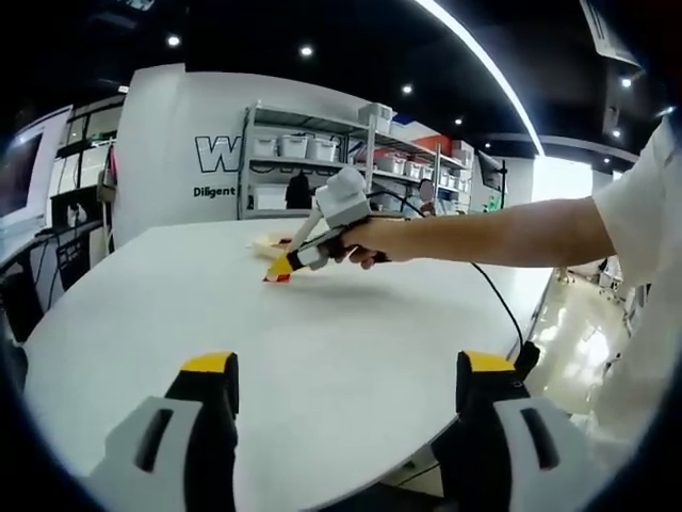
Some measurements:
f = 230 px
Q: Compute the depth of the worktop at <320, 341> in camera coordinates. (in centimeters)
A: 22.9 cm
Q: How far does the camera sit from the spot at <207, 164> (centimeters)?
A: 212.3 cm
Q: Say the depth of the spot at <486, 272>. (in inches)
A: 20.1 in
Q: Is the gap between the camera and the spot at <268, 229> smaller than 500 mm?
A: Nope
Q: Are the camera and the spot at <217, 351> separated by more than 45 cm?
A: Nope
